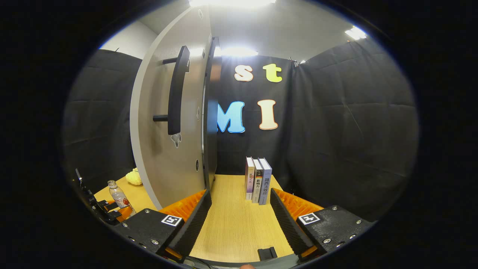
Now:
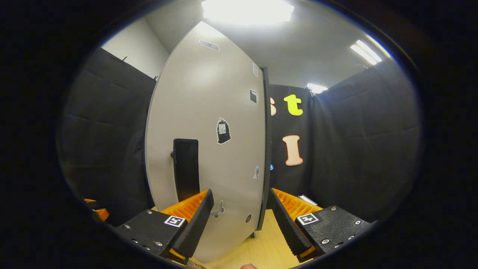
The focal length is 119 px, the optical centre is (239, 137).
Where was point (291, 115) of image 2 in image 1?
[268, 81]
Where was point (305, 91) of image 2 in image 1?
[288, 62]
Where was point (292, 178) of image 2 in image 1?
[266, 142]
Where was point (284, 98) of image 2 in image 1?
[263, 67]
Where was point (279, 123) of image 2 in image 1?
[255, 88]
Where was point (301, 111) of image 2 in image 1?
[280, 78]
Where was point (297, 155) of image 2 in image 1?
[272, 120]
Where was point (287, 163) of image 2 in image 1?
[261, 126]
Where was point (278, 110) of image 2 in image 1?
[255, 76]
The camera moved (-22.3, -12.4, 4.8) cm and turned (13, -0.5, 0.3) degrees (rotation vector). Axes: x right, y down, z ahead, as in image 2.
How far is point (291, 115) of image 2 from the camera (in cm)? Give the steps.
Match in image 1: (268, 81)
Lens distortion: too large to triangulate
Estimated depth ≈ 110.0 cm
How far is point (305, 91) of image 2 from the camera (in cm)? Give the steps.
Match in image 1: (288, 62)
Lens distortion: too large to triangulate
Estimated depth ≈ 120.3 cm
